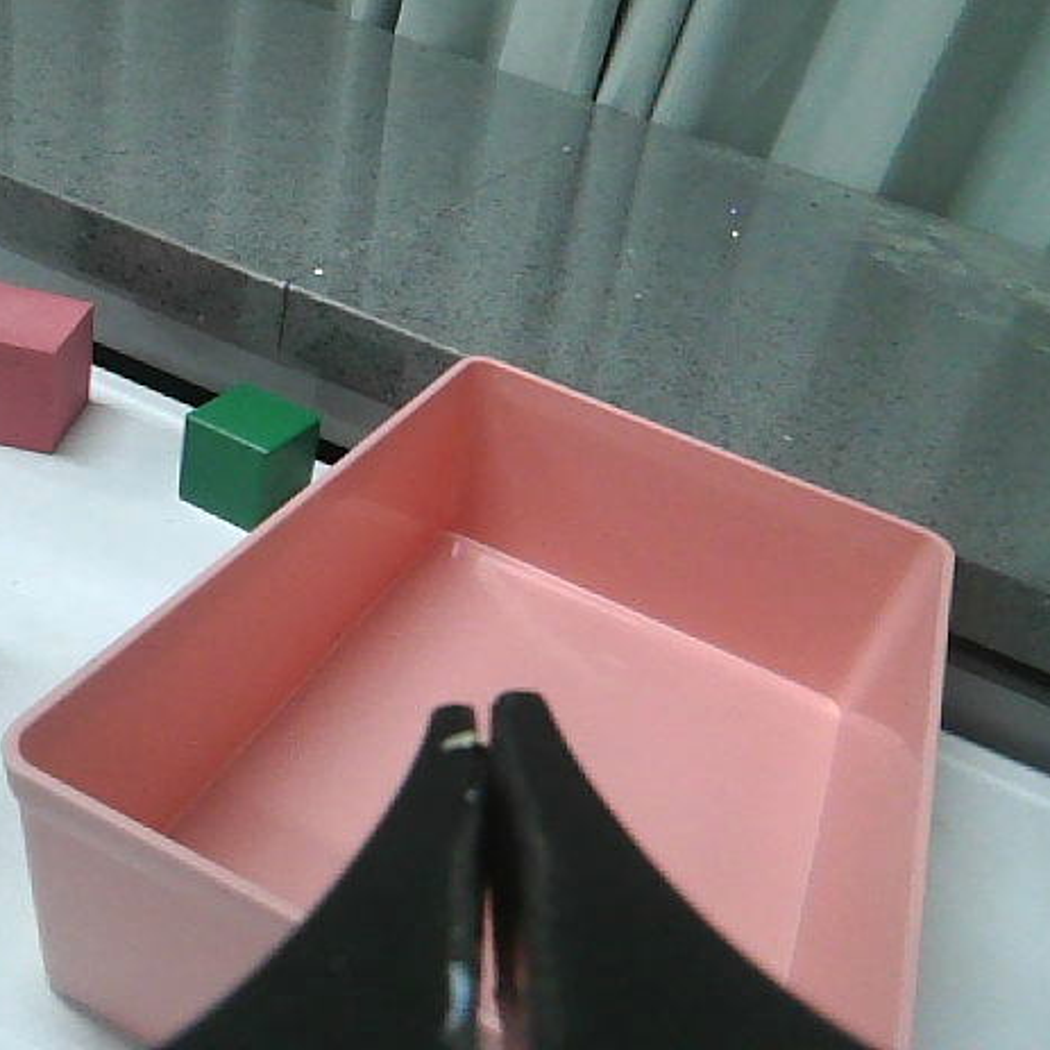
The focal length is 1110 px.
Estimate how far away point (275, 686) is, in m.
0.44
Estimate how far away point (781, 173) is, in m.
1.04
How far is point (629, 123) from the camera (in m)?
1.06
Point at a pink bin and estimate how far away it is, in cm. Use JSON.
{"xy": [488, 373], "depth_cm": 53.4}
